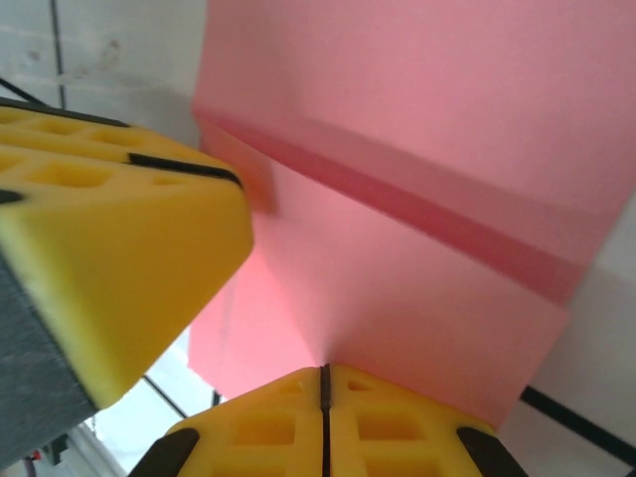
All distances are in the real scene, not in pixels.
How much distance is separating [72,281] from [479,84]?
0.226ft

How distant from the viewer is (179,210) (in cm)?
6.4

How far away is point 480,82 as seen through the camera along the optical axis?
0.064m

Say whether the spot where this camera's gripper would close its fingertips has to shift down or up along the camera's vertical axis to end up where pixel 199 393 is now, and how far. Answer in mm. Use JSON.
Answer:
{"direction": "down", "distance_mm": 23}

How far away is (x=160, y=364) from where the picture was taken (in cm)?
16.4

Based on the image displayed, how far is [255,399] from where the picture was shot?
0.073m

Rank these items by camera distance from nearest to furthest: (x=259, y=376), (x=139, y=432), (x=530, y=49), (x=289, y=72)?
(x=530, y=49) < (x=289, y=72) < (x=259, y=376) < (x=139, y=432)

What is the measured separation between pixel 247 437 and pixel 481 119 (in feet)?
0.226

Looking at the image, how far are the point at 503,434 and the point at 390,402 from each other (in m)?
0.028

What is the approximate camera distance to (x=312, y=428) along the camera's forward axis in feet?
0.207

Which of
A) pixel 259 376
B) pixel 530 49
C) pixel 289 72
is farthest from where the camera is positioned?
pixel 259 376

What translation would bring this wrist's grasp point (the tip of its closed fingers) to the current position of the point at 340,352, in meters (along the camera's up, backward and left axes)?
(0.007, -0.003, -0.004)

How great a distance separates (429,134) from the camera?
0.072 m

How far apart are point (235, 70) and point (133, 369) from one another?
71 mm

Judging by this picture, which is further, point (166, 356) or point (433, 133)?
point (166, 356)

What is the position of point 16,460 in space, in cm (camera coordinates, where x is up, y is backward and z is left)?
(-3.5, -6.2, 4.8)

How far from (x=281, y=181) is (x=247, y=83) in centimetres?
2.5

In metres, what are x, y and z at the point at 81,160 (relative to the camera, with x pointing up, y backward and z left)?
(0.014, -0.066, 0.040)

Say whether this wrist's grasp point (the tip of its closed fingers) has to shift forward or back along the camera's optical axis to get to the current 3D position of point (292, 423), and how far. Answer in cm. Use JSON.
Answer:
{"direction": "back", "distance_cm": 2.4}

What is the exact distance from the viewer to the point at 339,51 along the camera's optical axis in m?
0.077

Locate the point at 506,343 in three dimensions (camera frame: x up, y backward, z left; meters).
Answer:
(-0.018, -0.071, -0.035)

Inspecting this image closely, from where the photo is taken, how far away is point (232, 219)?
0.241ft

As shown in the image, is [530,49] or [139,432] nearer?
[530,49]

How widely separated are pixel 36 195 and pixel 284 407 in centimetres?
5.1

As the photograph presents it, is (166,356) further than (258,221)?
Yes

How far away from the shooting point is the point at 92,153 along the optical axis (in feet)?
0.247

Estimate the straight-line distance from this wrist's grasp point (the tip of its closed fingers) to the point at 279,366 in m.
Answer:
0.024
